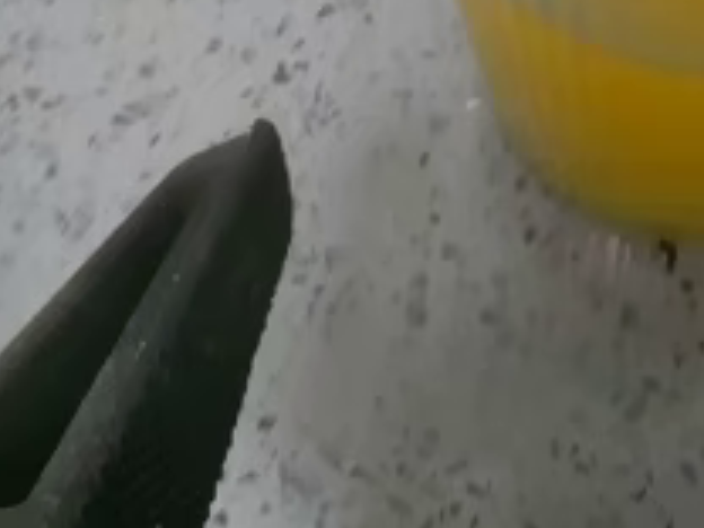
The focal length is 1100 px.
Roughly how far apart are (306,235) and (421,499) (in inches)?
1.87

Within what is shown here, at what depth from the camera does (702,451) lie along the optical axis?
163 millimetres

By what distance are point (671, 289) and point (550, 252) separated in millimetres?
21

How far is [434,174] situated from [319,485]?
54 mm

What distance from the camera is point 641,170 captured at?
145 millimetres

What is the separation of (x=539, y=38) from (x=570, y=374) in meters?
0.066

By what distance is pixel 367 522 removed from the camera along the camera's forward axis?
0.170 metres

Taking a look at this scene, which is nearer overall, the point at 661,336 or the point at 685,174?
the point at 685,174

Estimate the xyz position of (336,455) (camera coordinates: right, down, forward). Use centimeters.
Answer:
(-0.1, 2.9, 17.4)

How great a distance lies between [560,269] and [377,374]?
0.110 feet

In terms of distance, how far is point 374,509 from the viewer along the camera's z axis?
0.560ft

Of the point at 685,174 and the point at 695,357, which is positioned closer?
the point at 685,174

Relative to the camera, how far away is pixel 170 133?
198 mm

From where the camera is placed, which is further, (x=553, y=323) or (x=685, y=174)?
(x=553, y=323)

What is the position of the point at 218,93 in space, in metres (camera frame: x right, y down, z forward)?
(-0.022, -0.030, 0.199)

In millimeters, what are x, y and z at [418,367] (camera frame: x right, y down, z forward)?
(11, 16, 176)

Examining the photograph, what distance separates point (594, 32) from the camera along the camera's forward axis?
11.2cm

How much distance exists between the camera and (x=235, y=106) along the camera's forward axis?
0.197 meters

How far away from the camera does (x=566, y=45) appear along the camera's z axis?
4.69 inches

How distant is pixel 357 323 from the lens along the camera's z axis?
0.592 ft
